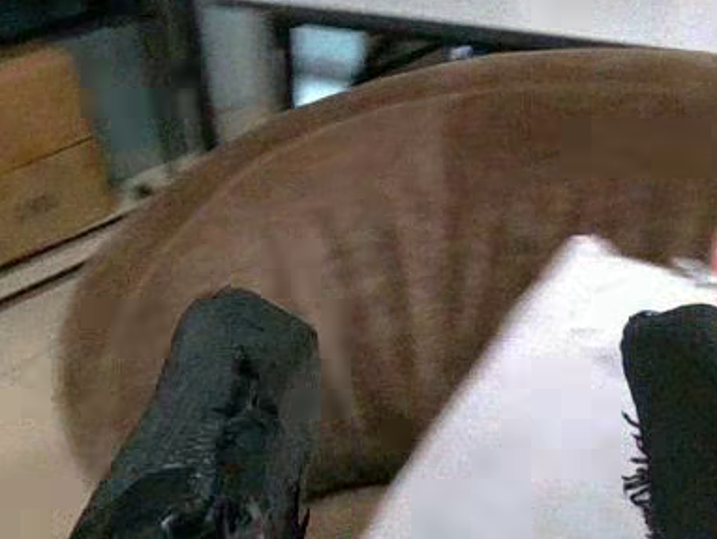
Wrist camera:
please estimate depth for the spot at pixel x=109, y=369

592 millimeters.

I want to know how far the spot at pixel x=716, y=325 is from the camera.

83 millimeters.

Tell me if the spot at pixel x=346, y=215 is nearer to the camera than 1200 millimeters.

Yes.

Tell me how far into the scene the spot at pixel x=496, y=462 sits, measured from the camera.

352 millimeters.

